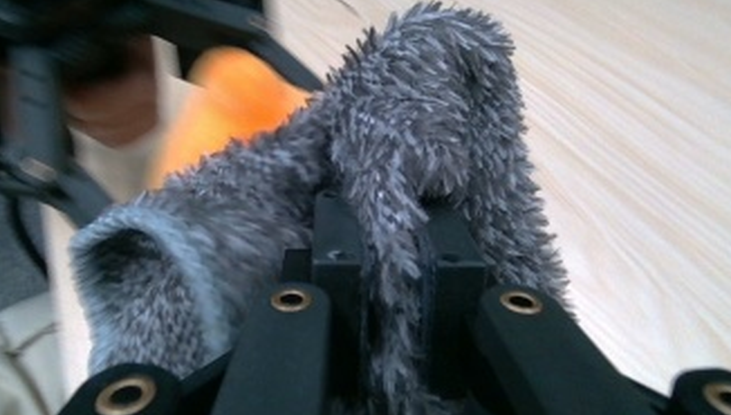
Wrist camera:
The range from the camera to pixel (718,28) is 37.0 centimetres.
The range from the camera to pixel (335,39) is 37.8 centimetres.
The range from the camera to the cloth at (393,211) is 8.5 centimetres.
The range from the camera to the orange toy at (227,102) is 14.9 centimetres.
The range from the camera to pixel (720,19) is 37.8 centimetres.
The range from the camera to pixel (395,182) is 8.7 centimetres.
